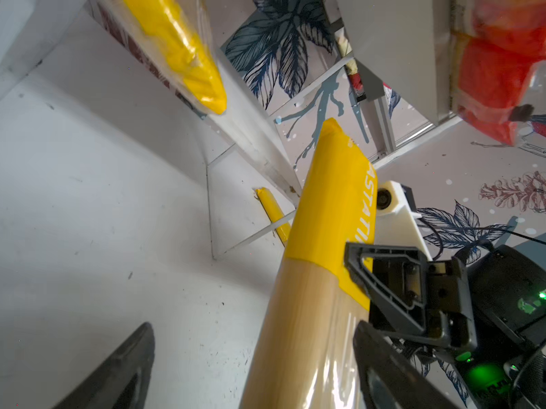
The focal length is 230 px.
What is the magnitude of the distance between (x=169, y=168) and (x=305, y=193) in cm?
25.7

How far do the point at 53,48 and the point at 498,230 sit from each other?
1.008 m

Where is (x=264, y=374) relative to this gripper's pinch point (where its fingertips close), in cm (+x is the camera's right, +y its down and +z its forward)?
(0.4, 4.0, 3.6)

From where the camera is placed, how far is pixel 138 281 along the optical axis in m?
0.226

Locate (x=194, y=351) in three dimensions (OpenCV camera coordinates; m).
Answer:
(-0.086, 0.149, 0.246)

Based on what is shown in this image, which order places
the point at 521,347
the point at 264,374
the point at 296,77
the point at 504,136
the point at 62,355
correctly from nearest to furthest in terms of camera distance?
the point at 264,374
the point at 62,355
the point at 504,136
the point at 521,347
the point at 296,77

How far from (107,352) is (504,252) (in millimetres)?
368

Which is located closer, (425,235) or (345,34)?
(345,34)

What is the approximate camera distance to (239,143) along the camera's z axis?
0.688 feet

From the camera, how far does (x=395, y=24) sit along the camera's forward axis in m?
0.227

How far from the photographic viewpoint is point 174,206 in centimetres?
32.7

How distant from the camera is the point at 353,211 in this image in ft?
0.653

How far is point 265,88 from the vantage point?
61.2 centimetres

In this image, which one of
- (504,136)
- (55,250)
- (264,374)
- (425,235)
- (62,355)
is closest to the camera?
(264,374)

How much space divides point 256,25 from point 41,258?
0.549m

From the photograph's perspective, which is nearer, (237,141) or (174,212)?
(237,141)

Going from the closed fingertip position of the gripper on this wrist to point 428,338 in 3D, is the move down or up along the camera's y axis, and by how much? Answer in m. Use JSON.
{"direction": "down", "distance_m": 0.044}

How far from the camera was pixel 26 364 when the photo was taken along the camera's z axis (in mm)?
134

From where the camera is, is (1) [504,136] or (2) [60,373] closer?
(2) [60,373]

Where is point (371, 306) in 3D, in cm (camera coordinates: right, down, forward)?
(8.2, 8.1, 20.4)

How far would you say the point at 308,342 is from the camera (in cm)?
13.7

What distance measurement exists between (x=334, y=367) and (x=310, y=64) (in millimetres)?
637

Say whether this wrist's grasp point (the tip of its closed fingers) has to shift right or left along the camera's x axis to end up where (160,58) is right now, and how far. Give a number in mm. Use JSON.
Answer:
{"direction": "left", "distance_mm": 50}

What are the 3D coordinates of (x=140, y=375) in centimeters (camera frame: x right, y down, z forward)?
(-4.8, 5.7, 8.0)

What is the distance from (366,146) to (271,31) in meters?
0.530

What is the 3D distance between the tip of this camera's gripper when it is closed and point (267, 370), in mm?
53

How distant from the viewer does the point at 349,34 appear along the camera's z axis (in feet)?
1.145
